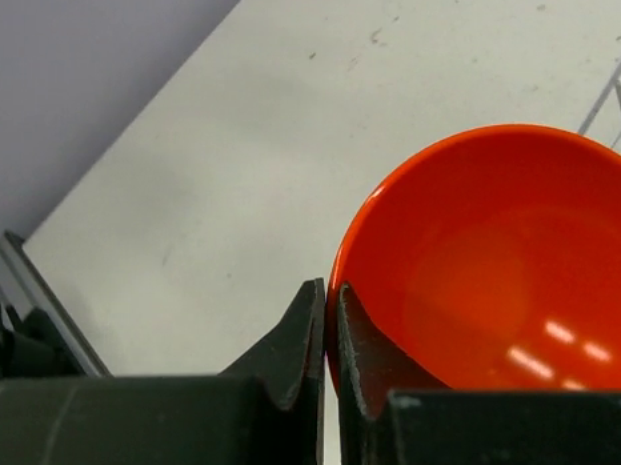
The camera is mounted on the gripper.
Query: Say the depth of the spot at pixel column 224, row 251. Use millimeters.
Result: 536 mm.
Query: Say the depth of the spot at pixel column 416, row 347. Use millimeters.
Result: 175 mm.
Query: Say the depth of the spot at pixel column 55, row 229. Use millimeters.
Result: 711 mm.
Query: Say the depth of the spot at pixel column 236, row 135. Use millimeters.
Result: 624 mm.
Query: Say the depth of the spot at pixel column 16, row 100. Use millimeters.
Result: 698 mm.
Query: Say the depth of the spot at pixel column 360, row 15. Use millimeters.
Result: 628 mm.
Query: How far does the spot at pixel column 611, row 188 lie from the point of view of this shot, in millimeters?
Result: 153 mm.
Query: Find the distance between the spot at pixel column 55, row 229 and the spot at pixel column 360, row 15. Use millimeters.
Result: 486 mm.
